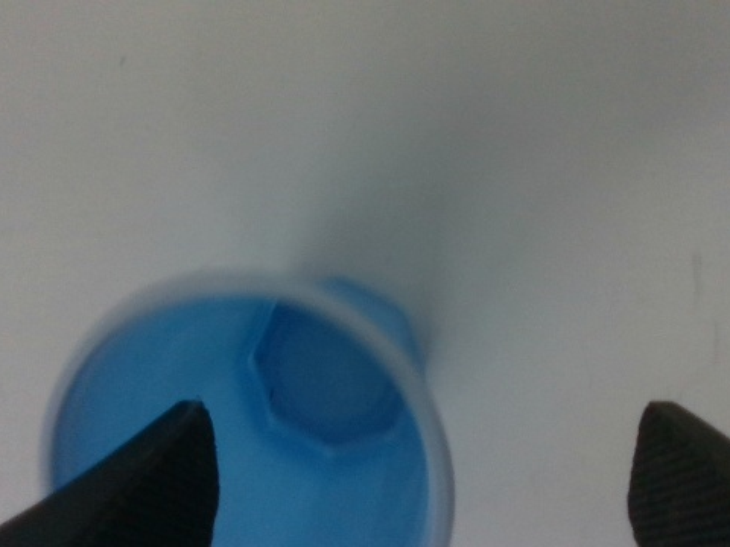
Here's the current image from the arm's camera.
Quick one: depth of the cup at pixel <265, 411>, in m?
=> The camera is 0.188 m from the cup at pixel <265, 411>.
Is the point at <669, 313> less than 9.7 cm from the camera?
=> No.
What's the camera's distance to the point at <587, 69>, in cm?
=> 16.7 cm, roughly.
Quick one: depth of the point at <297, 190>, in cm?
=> The depth is 18.2 cm.
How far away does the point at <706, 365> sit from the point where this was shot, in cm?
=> Maybe 17.0 cm.
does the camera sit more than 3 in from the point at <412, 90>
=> Yes.
